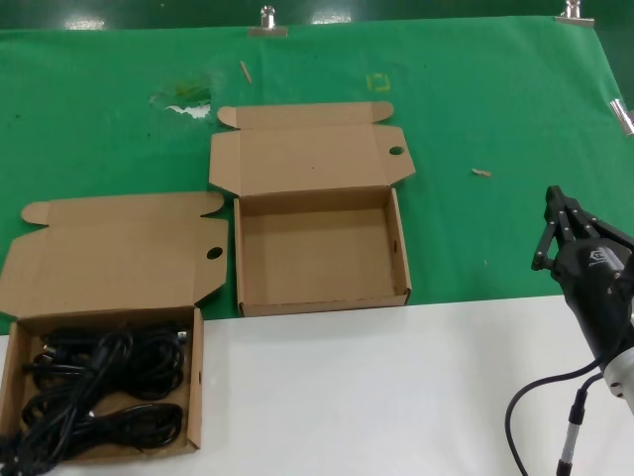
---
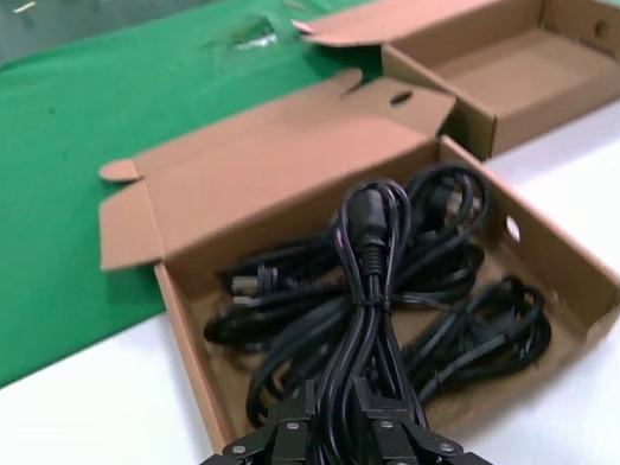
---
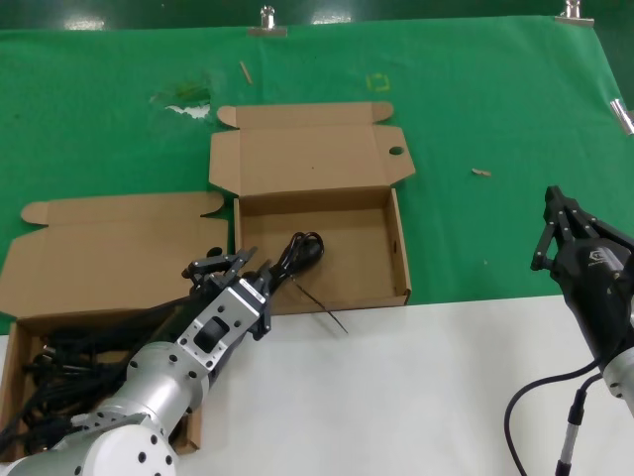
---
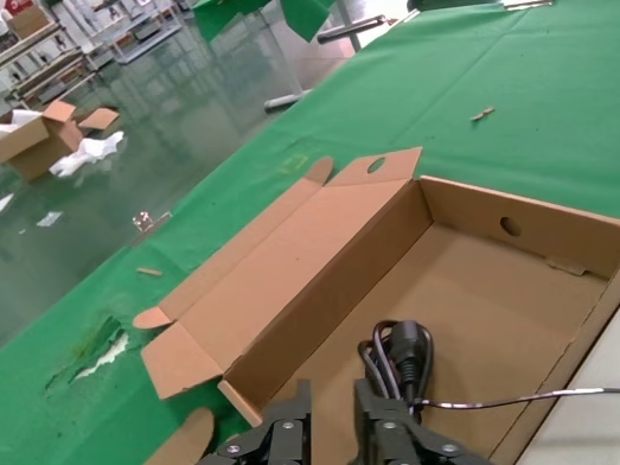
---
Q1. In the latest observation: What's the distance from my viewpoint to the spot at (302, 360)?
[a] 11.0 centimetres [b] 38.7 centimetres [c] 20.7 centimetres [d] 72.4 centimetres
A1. [b]

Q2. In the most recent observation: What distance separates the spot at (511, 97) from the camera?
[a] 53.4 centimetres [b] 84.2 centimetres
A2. [a]

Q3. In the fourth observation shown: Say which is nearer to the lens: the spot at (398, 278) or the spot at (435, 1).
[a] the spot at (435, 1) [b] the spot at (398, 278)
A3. [b]

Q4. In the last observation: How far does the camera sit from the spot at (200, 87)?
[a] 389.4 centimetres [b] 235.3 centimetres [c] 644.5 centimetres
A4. [a]

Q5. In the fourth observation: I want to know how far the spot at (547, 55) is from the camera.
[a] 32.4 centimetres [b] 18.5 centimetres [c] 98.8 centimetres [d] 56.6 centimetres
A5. [d]

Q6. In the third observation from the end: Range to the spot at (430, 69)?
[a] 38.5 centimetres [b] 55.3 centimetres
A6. [b]

